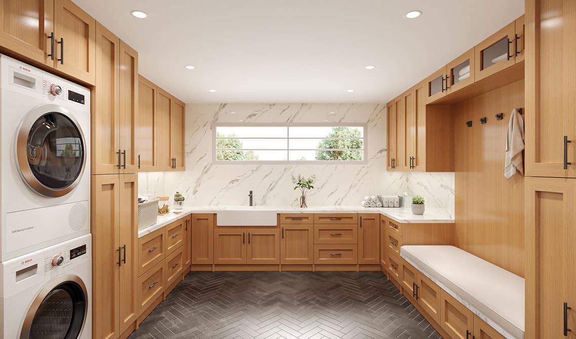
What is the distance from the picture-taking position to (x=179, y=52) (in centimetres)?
277

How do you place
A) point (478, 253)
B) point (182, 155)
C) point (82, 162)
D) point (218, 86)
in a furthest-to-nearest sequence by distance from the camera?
point (182, 155) → point (218, 86) → point (478, 253) → point (82, 162)

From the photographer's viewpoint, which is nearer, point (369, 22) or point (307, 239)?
point (369, 22)

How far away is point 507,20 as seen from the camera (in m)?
2.16

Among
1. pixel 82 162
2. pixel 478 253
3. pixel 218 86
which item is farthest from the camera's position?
pixel 218 86

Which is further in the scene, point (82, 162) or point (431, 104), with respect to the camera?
point (431, 104)

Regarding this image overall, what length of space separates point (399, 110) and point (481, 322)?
2.99 metres

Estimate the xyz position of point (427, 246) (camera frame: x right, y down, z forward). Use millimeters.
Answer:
(1576, 868, 3459)

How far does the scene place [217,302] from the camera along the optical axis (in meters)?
3.35

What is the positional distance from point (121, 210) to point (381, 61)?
8.87ft

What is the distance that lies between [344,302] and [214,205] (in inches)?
100

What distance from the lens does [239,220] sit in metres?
4.29

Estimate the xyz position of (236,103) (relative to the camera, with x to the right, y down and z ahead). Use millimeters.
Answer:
(-833, -1070, 4945)

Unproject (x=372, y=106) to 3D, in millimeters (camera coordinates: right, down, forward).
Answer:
(1377, -1031, 4996)

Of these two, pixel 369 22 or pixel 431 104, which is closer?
pixel 369 22

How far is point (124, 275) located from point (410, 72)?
11.1 feet

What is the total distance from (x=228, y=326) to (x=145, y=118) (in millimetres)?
2407

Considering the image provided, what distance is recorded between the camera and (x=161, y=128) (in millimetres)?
4035

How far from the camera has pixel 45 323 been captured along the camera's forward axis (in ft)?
5.68

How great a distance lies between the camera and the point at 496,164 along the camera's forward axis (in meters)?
2.88

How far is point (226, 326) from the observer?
284 centimetres

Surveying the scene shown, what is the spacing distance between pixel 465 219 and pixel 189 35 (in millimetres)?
3277

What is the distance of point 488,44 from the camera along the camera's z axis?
8.02 ft
